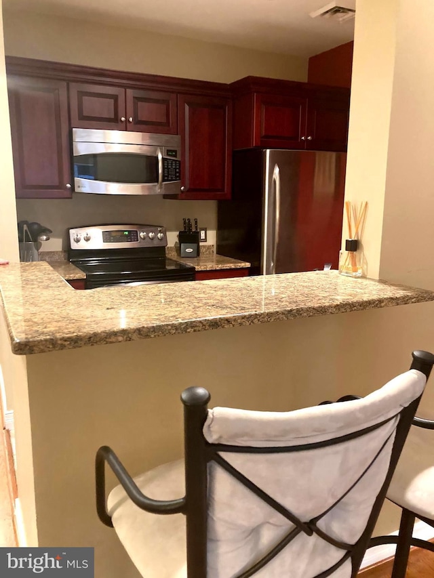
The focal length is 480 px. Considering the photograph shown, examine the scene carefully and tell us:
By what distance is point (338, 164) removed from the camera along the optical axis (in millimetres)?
3346

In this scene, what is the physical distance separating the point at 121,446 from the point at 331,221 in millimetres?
2519

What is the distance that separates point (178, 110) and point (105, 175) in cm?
69

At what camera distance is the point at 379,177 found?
1.54 m

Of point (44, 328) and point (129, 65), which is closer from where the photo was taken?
point (44, 328)

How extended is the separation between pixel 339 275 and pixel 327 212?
5.85 ft

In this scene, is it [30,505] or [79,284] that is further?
[79,284]

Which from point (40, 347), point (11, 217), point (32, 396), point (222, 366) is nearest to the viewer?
point (40, 347)

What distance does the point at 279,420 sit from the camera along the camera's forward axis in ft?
2.38

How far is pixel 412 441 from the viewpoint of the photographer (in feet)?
4.36

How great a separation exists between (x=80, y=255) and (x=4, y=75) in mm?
1266

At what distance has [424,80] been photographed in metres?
1.53

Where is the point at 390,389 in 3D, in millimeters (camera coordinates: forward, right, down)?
(835, 302, 174)

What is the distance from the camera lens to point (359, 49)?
1.57 meters

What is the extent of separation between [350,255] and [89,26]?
263cm

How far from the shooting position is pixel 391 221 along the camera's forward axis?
1567 mm

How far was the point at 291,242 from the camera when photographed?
10.7ft

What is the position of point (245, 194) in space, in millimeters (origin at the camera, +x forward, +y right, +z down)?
(3385, 198, -669)

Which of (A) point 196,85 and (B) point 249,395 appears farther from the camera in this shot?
(A) point 196,85

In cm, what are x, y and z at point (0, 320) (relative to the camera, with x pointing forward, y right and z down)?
(282, -127, 19)

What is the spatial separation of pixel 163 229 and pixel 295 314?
2485 mm

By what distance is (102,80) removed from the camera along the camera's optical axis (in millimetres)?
3014

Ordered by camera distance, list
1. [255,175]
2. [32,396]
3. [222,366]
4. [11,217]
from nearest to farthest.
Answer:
[32,396] → [222,366] → [11,217] → [255,175]
